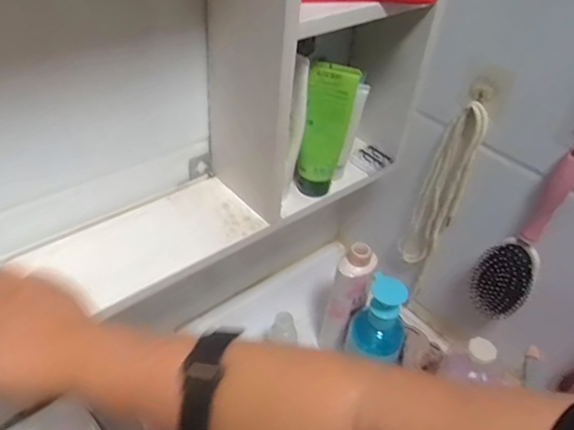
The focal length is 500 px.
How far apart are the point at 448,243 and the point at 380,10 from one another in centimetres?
35.3

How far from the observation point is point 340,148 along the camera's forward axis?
20.60 inches

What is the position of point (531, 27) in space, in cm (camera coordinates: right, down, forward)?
(28.9, -22.2, 59.0)

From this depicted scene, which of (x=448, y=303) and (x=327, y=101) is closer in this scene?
(x=327, y=101)

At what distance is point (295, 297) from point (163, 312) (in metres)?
0.217

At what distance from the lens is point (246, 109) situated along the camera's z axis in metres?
0.470

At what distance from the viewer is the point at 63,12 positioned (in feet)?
1.977

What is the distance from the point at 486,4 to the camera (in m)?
0.632

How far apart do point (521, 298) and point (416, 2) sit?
36.0cm

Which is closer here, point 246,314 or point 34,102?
point 34,102

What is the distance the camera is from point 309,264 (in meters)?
0.873

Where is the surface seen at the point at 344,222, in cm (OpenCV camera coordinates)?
(9.5, 1.2, 82.6)

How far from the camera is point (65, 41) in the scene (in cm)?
61.7

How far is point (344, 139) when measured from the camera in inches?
20.45

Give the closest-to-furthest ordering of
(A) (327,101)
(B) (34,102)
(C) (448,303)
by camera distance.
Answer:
(A) (327,101), (B) (34,102), (C) (448,303)

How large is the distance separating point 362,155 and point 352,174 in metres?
0.040

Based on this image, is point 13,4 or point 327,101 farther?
point 13,4

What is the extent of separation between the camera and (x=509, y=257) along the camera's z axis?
0.587m

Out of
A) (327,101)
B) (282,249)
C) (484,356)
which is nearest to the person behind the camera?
(327,101)

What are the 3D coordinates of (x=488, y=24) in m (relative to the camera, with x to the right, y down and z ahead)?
(0.265, -0.252, 0.658)

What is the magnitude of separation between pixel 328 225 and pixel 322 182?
11.73 inches

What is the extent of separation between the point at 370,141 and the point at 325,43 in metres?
0.140

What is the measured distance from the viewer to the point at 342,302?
68.6 centimetres
